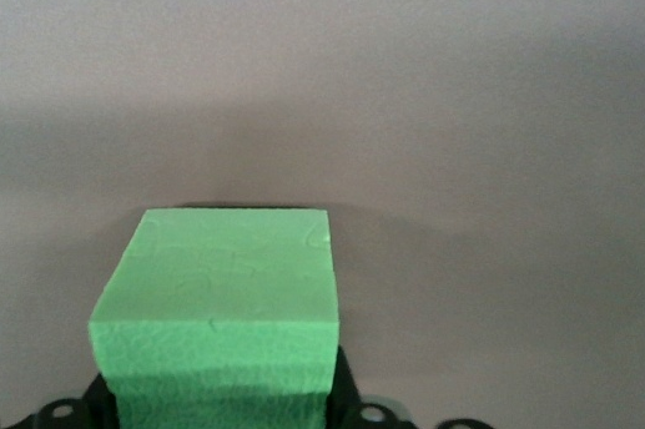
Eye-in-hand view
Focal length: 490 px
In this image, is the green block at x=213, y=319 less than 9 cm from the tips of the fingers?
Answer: yes
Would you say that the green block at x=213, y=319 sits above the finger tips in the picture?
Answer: yes
